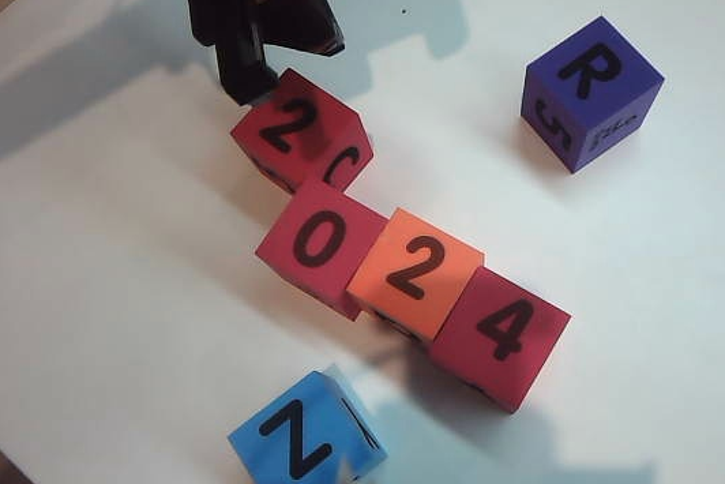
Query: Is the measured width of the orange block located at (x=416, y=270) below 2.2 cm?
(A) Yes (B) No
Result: B
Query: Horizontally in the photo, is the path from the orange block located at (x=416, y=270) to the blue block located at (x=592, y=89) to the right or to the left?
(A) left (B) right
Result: B
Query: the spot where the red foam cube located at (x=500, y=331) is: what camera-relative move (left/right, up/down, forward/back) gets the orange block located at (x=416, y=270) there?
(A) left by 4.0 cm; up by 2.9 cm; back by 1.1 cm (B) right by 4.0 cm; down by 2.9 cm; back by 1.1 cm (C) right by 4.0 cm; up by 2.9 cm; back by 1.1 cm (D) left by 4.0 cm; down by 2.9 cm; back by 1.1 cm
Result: B
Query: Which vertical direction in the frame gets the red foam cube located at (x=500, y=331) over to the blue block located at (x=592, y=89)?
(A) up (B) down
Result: A
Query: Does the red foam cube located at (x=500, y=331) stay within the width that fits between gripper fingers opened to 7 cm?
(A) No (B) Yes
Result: B
